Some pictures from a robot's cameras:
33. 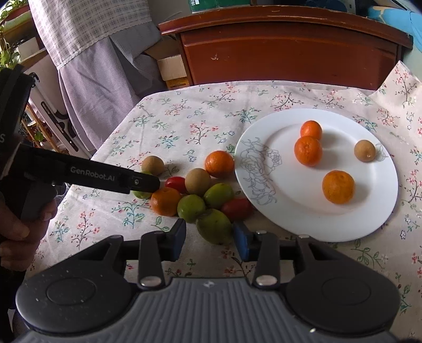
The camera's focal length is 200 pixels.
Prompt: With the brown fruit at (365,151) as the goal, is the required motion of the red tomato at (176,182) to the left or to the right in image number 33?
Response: Right.

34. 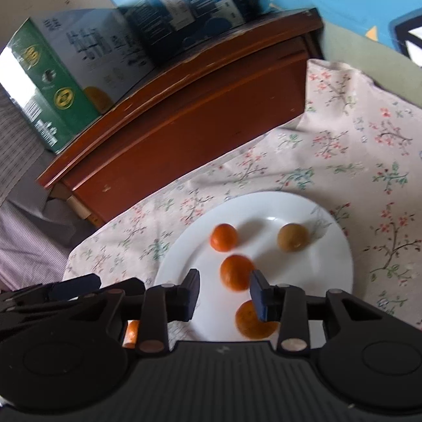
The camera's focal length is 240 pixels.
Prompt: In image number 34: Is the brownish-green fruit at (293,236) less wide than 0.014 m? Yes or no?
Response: No.

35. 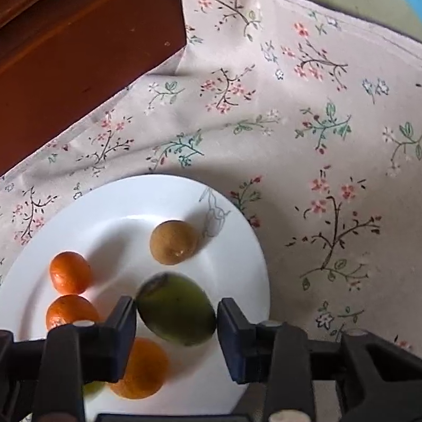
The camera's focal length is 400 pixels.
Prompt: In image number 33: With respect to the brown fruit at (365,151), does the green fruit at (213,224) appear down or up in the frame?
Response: Down.

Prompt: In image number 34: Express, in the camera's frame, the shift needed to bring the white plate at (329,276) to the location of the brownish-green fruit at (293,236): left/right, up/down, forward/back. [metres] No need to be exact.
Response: 0.03 m to the left / 0.03 m up / 0.02 m forward.

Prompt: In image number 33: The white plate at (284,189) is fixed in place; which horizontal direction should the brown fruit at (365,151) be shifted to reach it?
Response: Left.

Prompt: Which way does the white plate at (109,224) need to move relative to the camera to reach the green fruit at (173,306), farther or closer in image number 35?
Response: Closer.

